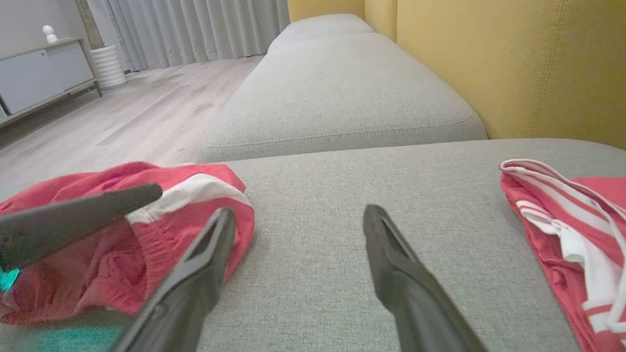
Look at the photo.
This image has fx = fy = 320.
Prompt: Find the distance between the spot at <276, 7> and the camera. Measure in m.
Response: It's 3.332 m away.

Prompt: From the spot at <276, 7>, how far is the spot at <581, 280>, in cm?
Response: Approximately 366.5 cm.

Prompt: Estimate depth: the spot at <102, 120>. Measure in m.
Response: It's roughly 2.075 m from the lens.

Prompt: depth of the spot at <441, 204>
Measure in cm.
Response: Approximately 28.7 cm.

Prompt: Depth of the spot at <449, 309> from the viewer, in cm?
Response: Around 6.8 cm.

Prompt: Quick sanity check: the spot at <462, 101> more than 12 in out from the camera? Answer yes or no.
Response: Yes

